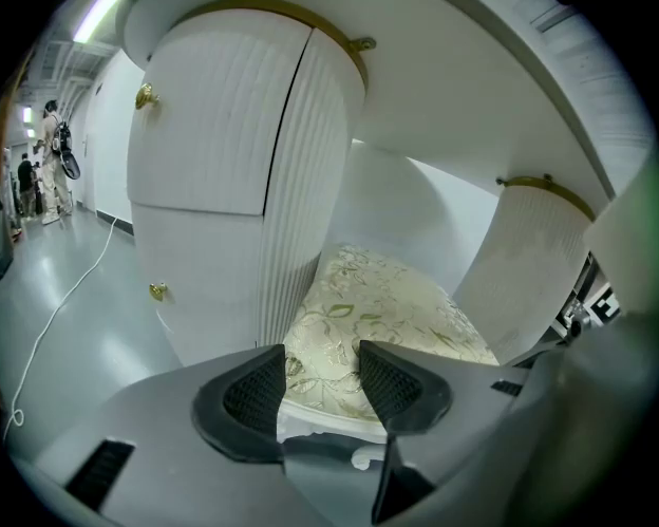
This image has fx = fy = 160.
How far from the camera would you say the spot at pixel x=400, y=207 is, in inches? Just the number.
22.1

Which would the camera see as farther away: the spot at pixel x=243, y=205 or the spot at pixel x=226, y=292?
spot at pixel x=226, y=292

Does the camera see the spot at pixel x=364, y=187 at a greater distance than the spot at pixel x=284, y=177?
Yep

Check if the spot at pixel x=373, y=244 is closer to camera than the spot at pixel x=231, y=220.
Nope

